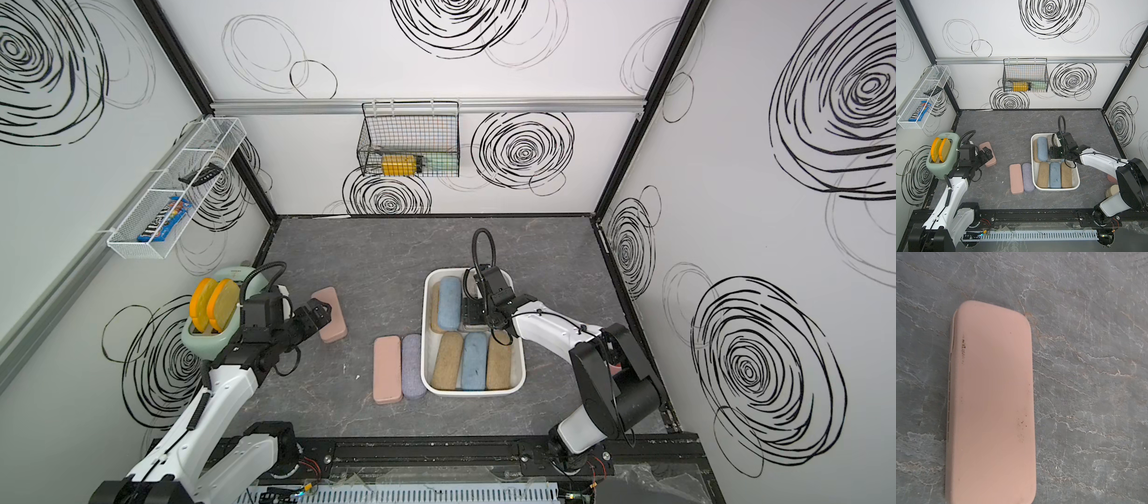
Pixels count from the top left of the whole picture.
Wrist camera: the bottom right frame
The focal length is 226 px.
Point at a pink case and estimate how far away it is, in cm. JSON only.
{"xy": [992, 408], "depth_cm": 18.2}
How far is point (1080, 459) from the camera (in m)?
0.257
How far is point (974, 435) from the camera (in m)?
0.172
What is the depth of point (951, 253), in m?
0.219
